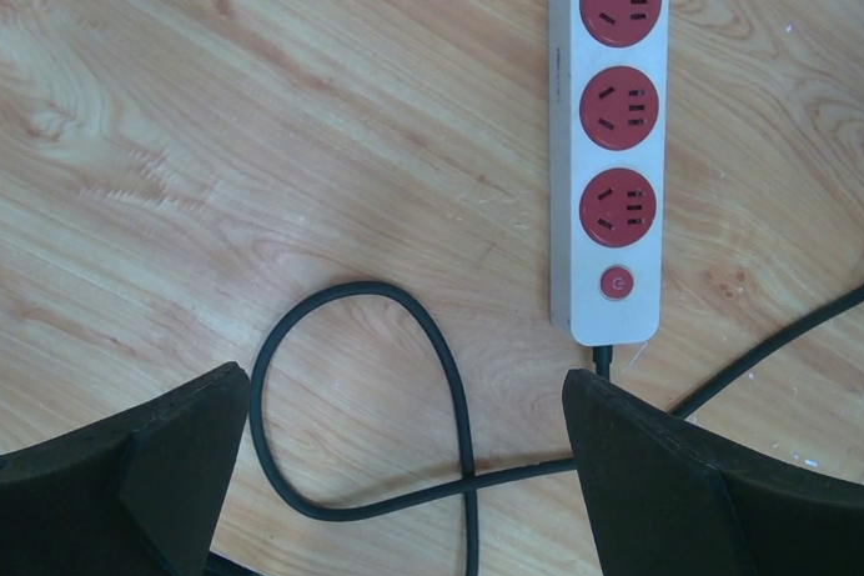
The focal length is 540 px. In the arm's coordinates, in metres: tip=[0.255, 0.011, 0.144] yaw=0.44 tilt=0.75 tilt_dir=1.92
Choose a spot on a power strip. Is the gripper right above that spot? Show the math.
Power strip: pixel (607, 31)
Spot straight below the gripper: (388, 307)
Offset right in the image ≈ 0.095 m
Offset up in the image ≈ 0.129 m
Image right, in the arm's axes = (cos(yaw), sin(yaw)) = (cos(0.44), sin(0.44)) = (0.905, 0.426)
Image up, in the arm's axes = (-sin(yaw), cos(yaw)) = (-0.426, 0.905)
Move = offset right * image right + offset up * image up = 0.095 * (0.905, 0.426) + 0.129 * (-0.426, 0.905) = (0.031, 0.157) m
New position = tip + move = (0.255, 0.011) + (0.031, 0.157) = (0.286, 0.168) m
Distance to move = sqrt(0.031^2 + 0.157^2) = 0.160 m
Lined up (within 0.02 m)? 0.160 >= 0.02, so no
